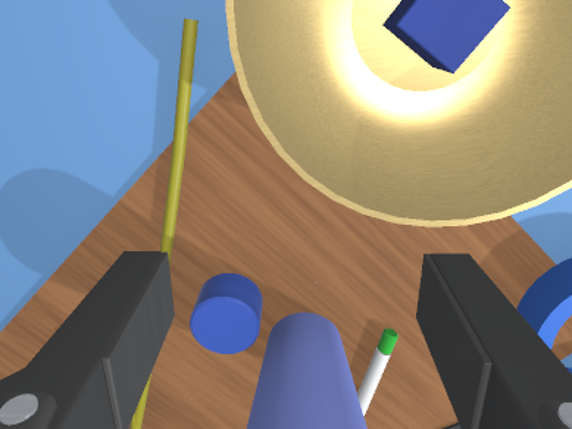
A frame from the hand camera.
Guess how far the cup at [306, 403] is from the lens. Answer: 20.0 centimetres
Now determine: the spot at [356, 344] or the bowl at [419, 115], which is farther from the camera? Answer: the spot at [356, 344]
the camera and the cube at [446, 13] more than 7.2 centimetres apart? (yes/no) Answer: yes
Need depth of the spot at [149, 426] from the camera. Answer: 31.5 centimetres
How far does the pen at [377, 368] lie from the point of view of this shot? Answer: 27.7 centimetres
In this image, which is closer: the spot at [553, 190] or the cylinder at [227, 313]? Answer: the spot at [553, 190]
